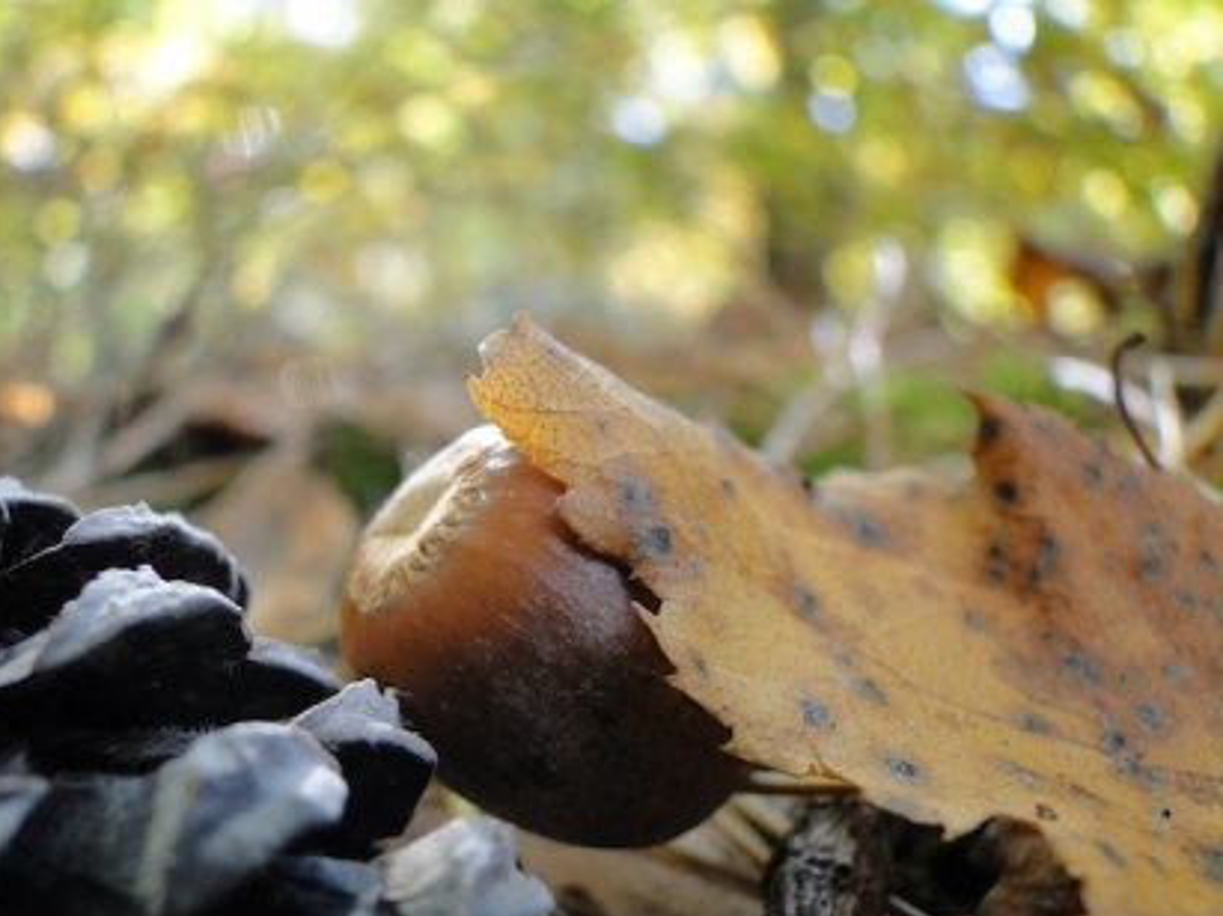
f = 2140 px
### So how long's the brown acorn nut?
19 mm

